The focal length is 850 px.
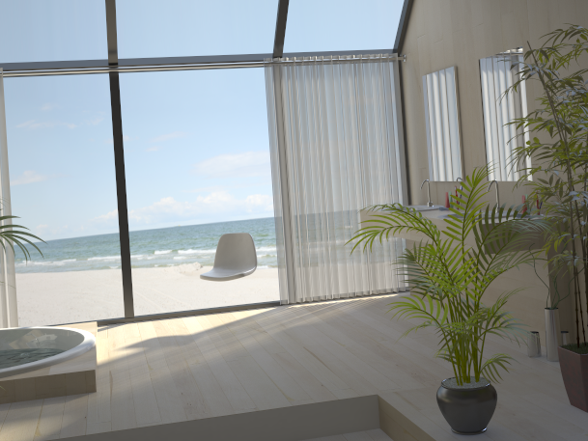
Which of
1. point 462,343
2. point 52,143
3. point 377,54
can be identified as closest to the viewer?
point 462,343

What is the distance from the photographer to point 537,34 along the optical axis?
16.8 feet

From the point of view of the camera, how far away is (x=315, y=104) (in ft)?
23.8

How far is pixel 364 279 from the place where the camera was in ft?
24.3

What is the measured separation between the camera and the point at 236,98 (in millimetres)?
17330

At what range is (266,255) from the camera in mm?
17556

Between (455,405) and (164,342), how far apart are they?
9.88 ft

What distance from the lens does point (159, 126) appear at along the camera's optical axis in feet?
56.4

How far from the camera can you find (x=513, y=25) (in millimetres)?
5408

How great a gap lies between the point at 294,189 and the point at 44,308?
1086cm

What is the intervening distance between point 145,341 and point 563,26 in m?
3.59

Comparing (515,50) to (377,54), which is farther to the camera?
(377,54)

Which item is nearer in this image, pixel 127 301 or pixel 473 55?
pixel 473 55

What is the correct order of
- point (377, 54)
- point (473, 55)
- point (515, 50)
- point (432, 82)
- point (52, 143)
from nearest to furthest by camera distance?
point (515, 50)
point (473, 55)
point (432, 82)
point (377, 54)
point (52, 143)

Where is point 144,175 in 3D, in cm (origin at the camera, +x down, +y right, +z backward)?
(-92, -300, -1719)

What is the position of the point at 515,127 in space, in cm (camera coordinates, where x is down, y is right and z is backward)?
(-61, 145, -554)

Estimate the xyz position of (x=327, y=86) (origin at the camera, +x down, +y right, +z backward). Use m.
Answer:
(-1.15, 0.29, -7.27)

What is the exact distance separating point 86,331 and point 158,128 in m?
11.6

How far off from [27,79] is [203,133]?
3.54 metres

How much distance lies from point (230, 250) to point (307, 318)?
2.81ft

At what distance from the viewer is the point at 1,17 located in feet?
53.2

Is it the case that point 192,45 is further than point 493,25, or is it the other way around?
point 192,45

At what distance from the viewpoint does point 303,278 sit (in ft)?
24.0
